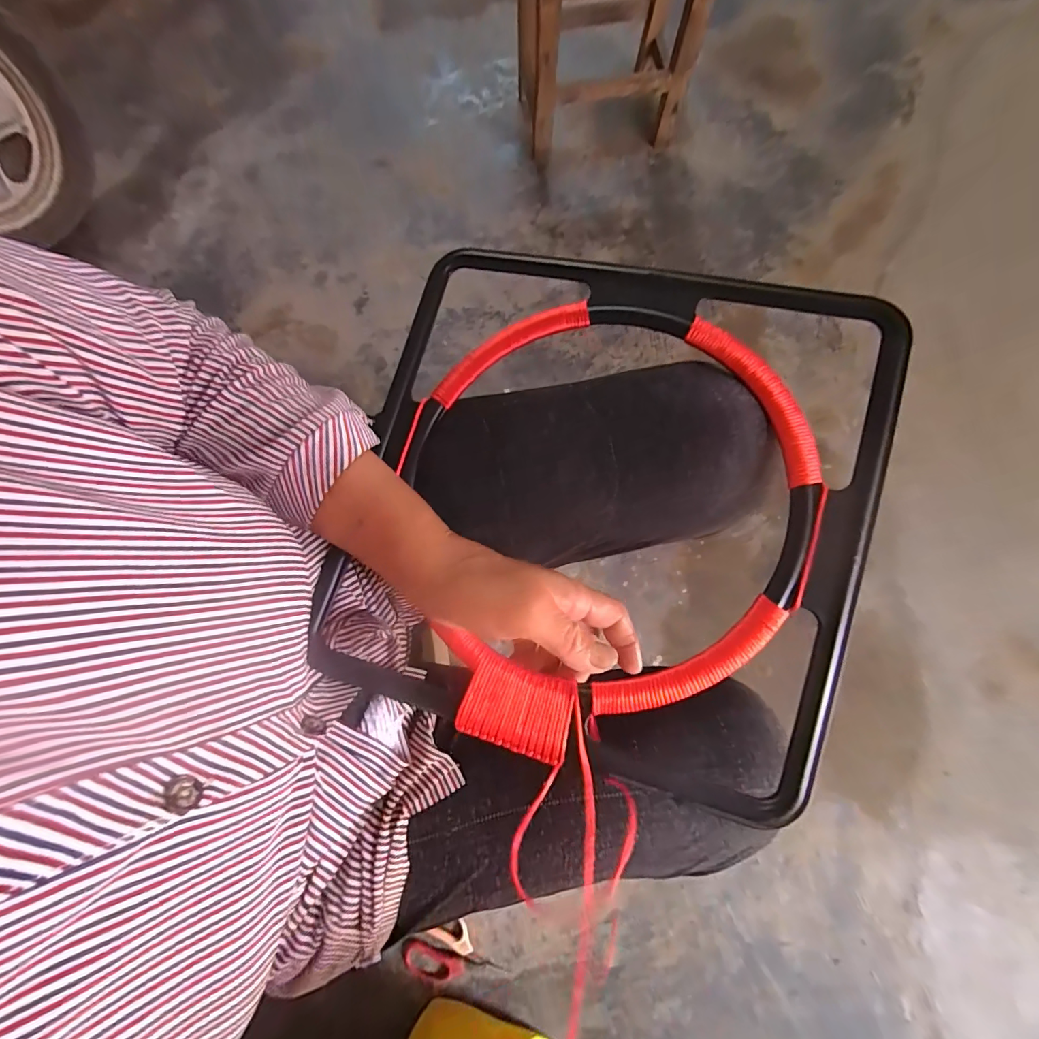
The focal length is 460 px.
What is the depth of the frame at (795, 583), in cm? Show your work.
Endpoints: (666, 272), (544, 764)
Actual span ≈ 33.5 cm
Span in pixels = sqrt((666 - 544)^2 + (764 - 272)^2) = 507 px
Distance = focal length * actual span / span in pixels = 460 * 33.5 / 507 = 30.4 cm
